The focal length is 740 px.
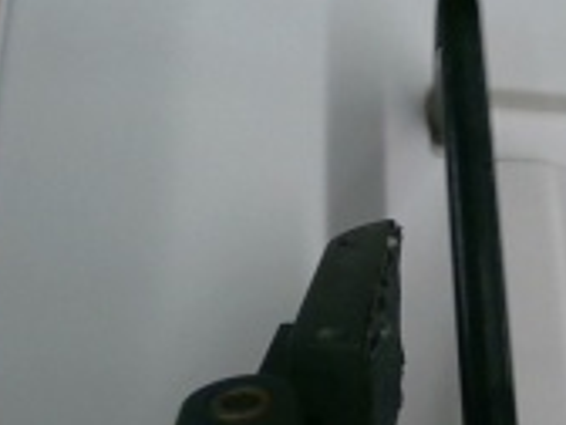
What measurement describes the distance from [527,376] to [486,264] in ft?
0.27

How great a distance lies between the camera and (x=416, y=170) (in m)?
0.17

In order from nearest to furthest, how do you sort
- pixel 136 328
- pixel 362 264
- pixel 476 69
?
1. pixel 362 264
2. pixel 476 69
3. pixel 136 328

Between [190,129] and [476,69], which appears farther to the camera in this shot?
[190,129]

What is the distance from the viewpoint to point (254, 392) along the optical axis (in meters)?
0.07

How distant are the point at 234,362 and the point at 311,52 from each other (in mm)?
72

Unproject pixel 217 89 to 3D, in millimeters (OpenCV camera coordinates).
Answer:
(-13, -27, 169)

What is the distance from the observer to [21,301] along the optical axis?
152 mm

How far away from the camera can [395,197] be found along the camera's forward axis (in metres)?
0.17

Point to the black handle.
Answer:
(473, 254)

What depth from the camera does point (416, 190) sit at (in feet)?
0.56

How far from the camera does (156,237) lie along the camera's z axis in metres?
0.16

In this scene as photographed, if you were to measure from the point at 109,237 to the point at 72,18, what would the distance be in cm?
4.8

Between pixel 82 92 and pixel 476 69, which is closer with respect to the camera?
pixel 476 69

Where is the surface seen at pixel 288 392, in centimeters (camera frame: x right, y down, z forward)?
(0.1, 1.7, 7.1)

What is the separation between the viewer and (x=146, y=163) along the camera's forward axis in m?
0.16

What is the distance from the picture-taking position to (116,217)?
15.8 centimetres
